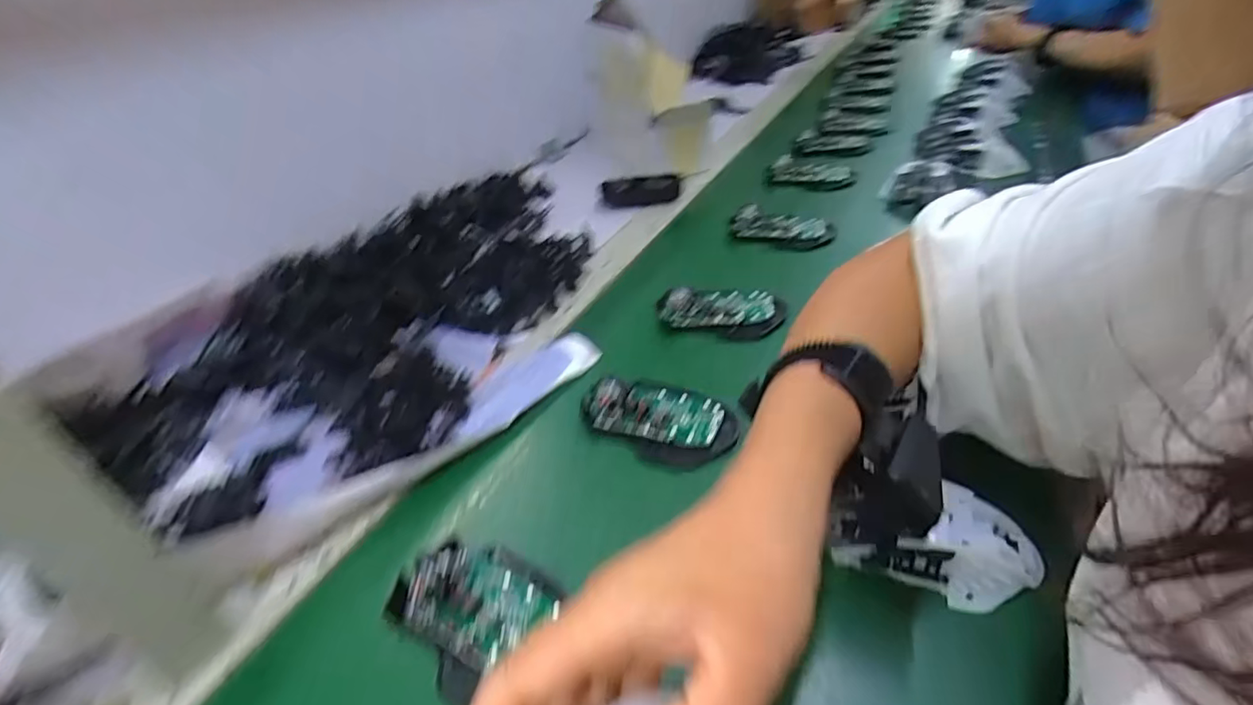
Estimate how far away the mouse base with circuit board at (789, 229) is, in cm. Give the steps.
Endpoints: (729, 219), (834, 238)
Physical span ≈ 12.0 cm
Apparent span = √((834 − 729)² + (238 − 219)²) = 107 px
Focal length ≈ 580 px
Distance from the camera = focal length × physical span ÷ apparent span = 580 × 12.0 ÷ 107 = 65.0 cm
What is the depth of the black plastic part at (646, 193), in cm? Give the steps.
Endpoints: (600, 194), (681, 188)
Physical span ≈ 10.7 cm
Apparent span = √((681 − 600)² + (194 − 188)²) = 81 px
Distance from the camera = focal length × physical span ÷ apparent span = 580 × 10.7 ÷ 81 = 76.6 cm
